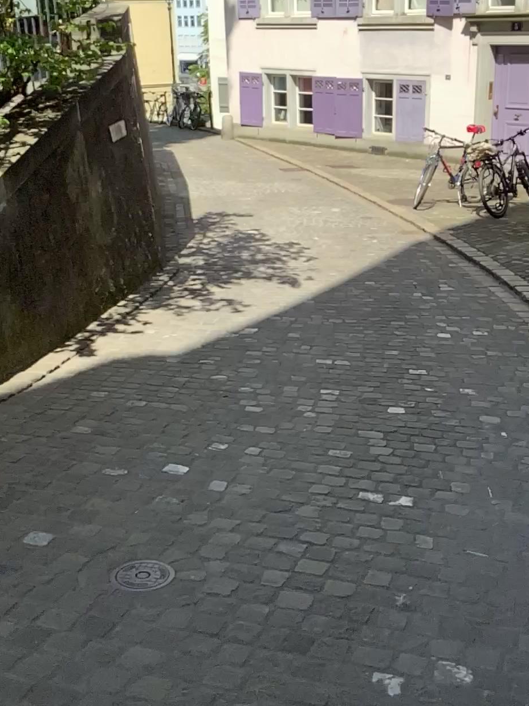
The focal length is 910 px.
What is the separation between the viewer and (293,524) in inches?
124

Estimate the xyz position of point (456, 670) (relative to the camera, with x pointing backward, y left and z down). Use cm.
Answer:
(-233, -49, 81)

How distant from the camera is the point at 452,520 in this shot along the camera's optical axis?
3.22 meters

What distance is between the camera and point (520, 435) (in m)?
4.11

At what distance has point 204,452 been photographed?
3786mm

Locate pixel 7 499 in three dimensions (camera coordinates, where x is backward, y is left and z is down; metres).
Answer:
(-3.26, 0.90, 0.51)

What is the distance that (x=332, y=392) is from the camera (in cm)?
462

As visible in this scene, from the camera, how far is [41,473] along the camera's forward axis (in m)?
3.49

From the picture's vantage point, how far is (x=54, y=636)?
7.98 ft

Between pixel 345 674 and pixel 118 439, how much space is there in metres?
1.84

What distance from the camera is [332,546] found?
300 centimetres

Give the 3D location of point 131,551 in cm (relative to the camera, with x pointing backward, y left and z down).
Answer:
(-291, 42, 62)

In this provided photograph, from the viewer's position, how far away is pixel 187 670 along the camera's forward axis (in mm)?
2301
